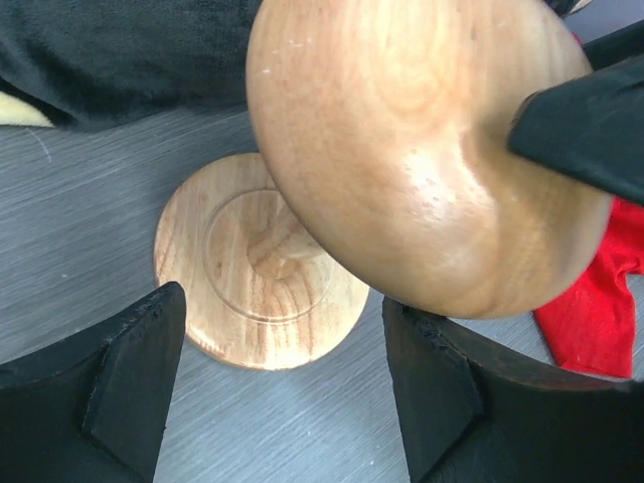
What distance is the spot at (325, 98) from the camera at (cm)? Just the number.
10
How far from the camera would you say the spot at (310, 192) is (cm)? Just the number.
10
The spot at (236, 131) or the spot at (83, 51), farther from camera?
spot at (236, 131)
